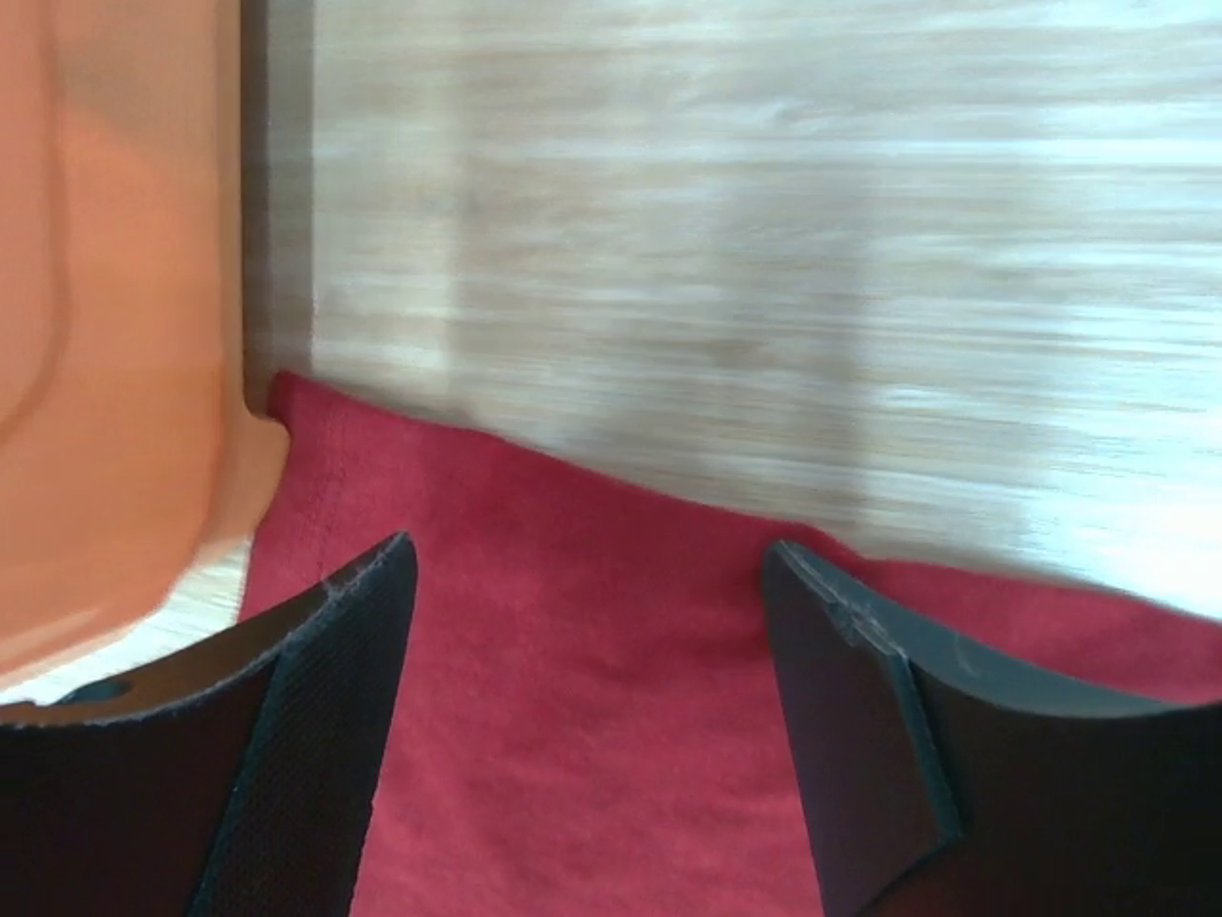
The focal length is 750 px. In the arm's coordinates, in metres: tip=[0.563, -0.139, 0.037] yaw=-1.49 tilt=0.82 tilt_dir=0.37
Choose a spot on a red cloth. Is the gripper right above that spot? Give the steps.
Red cloth: pixel (587, 765)
Spot straight below the gripper: (614, 541)
Error right in the image ≈ -0.007 m
Error up in the image ≈ -0.054 m
Image right, in the arm's axes = (cos(yaw), sin(yaw)) = (cos(-1.49), sin(-1.49)) = (0.081, -0.997)
Image up, in the arm's axes = (-sin(yaw), cos(yaw)) = (0.997, 0.081)
Move = error right × image right + error up × image up = -0.007 × (0.081, -0.997) + (-0.054) × (0.997, 0.081) = (-0.054, 0.003) m
Target = tip + move = (0.563, -0.139) + (-0.054, 0.003) = (0.509, -0.136) m
Distance to move = √((-0.054)² + 0.003²) = 0.054 m
Lined up (within 0.02 m)? 0.054 ≥ 0.02, so no
